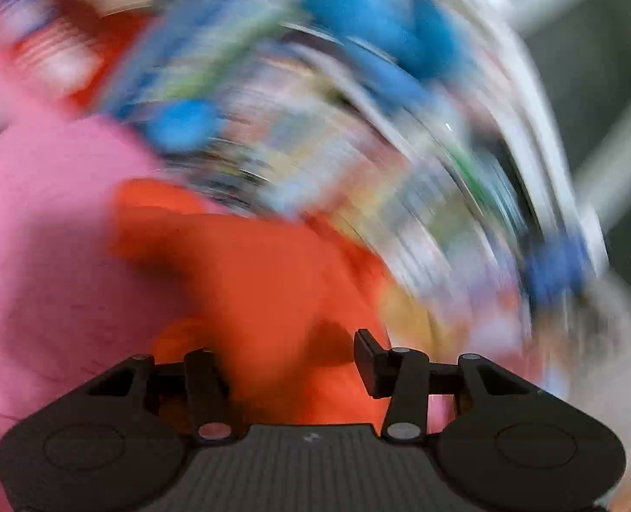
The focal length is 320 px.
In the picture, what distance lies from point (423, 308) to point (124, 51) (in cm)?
64.6

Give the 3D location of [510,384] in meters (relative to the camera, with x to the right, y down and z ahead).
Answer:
(0.056, 0.037, 0.075)

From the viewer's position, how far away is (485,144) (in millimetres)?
652

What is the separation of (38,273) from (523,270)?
0.884 meters

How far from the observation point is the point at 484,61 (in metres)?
0.444

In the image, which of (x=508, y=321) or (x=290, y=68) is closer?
(x=290, y=68)

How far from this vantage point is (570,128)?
73.7 cm

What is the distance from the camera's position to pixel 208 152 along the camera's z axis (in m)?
0.362

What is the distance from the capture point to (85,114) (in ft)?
0.877

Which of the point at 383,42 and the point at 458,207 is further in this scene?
the point at 458,207

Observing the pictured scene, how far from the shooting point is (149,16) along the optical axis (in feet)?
0.746

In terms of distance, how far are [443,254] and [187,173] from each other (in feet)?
1.455

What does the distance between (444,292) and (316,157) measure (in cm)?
40.4

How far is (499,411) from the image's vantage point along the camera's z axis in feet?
0.204

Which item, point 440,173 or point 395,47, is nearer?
point 395,47

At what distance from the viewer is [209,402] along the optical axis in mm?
70

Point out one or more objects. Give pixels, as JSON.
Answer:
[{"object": "jacket", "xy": [247, 274]}]

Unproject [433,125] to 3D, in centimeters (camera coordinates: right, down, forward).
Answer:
(19.7, -21.8, 48.3)
